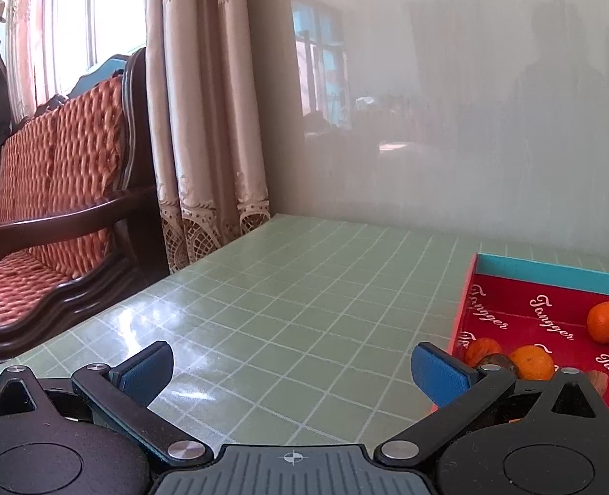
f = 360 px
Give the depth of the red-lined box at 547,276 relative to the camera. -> About 27.9 cm.
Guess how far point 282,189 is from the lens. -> About 70.3 cm.
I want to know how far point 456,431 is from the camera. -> About 6.5 cm.
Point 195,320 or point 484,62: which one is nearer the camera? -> Point 195,320.
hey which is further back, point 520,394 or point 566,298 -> Point 566,298.
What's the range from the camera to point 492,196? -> About 50.1 cm.
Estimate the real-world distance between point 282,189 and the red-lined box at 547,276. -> About 51.9 cm.
